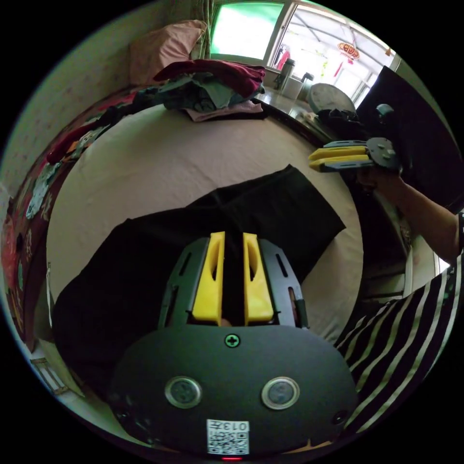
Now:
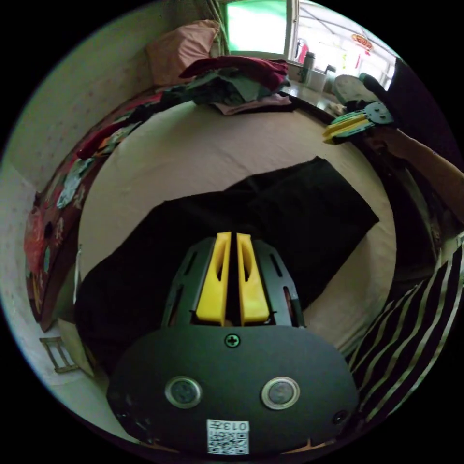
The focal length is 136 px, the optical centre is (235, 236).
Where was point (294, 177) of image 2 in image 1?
[260, 190]
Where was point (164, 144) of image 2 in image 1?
[130, 151]
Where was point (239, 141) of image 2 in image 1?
[206, 150]
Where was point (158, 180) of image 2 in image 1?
[122, 192]
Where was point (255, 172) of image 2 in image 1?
[221, 185]
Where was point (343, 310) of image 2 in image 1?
[314, 316]
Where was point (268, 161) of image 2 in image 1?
[235, 173]
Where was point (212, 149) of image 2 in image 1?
[178, 158]
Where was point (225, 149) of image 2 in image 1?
[192, 159]
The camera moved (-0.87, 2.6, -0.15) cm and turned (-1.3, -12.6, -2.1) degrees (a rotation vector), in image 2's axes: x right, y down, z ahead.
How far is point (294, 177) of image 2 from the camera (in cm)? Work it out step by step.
Same point in image 1: (260, 190)
Lens distortion: too large to triangulate
Depth ≈ 28.3 cm
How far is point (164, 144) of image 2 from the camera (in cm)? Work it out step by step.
Same point in image 1: (130, 151)
Lens distortion: too large to triangulate
Depth ≈ 35.7 cm
